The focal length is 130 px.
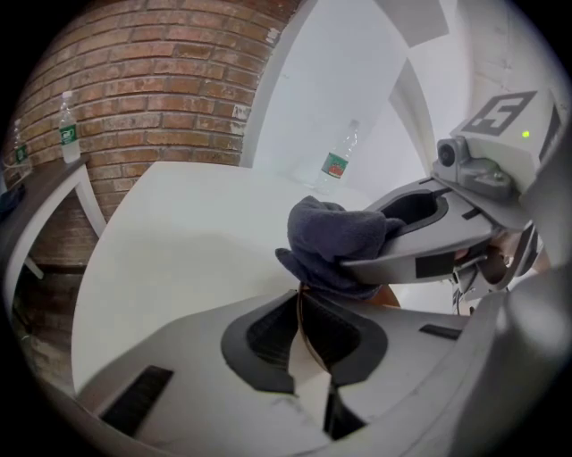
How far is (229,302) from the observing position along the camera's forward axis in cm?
11.0

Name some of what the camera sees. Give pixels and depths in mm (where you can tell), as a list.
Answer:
- cloth [335,243]: 77 mm
- bottle [337,163]: 337 mm
- bowl [304,328]

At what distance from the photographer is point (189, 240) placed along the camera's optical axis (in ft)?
0.446

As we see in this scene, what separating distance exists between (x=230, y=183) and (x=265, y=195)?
8.0 cm

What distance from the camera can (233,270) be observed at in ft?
0.445

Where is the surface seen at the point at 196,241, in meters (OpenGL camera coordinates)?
(-0.116, -0.018, -0.140)

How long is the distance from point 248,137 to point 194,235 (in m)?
0.396

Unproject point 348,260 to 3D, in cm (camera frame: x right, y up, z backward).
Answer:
(3.5, -2.2, -8.2)

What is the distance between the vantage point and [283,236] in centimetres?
20.8

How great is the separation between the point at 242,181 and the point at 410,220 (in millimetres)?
304

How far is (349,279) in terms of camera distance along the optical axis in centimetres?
8.7

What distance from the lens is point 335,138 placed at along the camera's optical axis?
0.397 meters

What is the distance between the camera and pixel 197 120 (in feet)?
1.048

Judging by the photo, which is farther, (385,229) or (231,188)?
(231,188)

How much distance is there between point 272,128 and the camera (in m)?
0.305

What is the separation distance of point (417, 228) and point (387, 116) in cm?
104.4

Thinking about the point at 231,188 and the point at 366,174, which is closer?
the point at 231,188

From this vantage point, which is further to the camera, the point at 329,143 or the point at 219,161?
the point at 219,161
